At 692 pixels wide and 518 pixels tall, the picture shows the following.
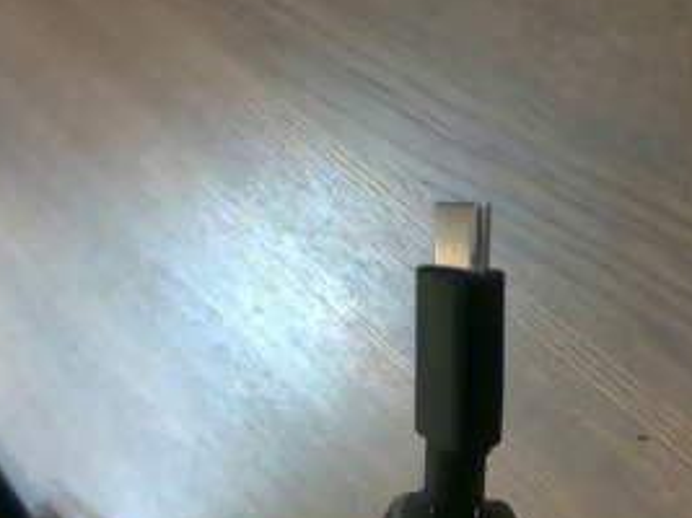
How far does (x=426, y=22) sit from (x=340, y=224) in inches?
3.02

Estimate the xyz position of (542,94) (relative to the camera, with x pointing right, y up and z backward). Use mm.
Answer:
(56, 47, -232)

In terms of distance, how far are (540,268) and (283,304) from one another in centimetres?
11.6

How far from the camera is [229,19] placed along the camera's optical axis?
327mm

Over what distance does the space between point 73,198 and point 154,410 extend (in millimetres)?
111

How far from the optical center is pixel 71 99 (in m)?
0.418

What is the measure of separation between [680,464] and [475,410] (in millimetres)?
152

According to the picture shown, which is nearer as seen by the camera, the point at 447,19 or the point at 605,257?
the point at 605,257

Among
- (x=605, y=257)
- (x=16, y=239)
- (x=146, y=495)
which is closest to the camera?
(x=605, y=257)

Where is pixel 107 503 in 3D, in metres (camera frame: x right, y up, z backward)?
(-0.116, -0.121, -0.442)

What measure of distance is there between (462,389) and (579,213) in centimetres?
15.0

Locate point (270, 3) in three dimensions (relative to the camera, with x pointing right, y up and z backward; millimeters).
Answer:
(-26, 93, -309)

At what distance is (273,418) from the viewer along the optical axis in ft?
1.108

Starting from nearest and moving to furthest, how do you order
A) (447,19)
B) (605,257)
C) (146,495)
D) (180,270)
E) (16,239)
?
(605,257) < (447,19) < (180,270) < (146,495) < (16,239)

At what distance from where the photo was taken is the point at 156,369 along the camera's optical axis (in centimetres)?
39.3

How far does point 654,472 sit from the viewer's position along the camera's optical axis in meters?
0.222

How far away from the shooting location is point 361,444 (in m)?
0.304

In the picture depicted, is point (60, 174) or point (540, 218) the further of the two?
point (60, 174)

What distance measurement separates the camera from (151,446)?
0.405 metres

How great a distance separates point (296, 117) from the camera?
0.307 m

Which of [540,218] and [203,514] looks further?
[203,514]

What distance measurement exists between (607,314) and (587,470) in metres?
0.047

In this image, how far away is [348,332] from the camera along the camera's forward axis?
0.301 metres
